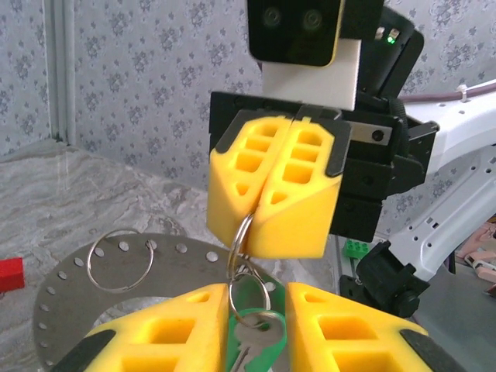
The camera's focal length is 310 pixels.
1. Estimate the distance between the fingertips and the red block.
~0.426 m
